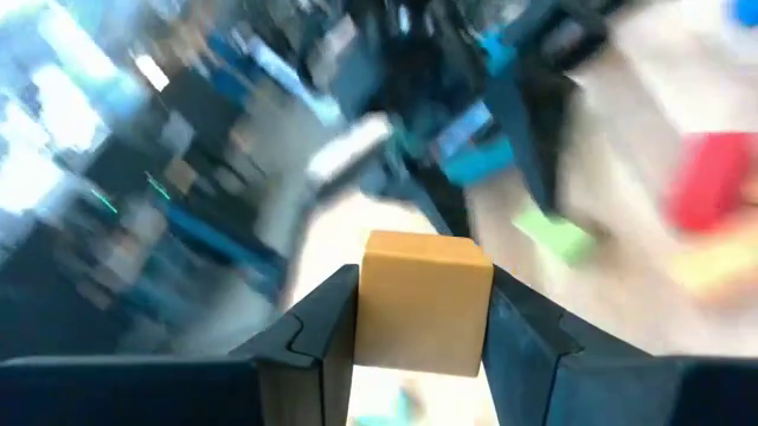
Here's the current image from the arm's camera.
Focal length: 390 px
Would the tan block at (424, 288) make it through a 0.69 in-wide passage? Answer in JSON. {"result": false}
how far away is the red block at (712, 175) from the tan block at (424, 288)
Measure in inches. Answer in JSON. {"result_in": 9.9}
If I'm looking through this camera, how far away is the tan block at (424, 288)? Measure in inches. Answer in JSON. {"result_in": 3.4}
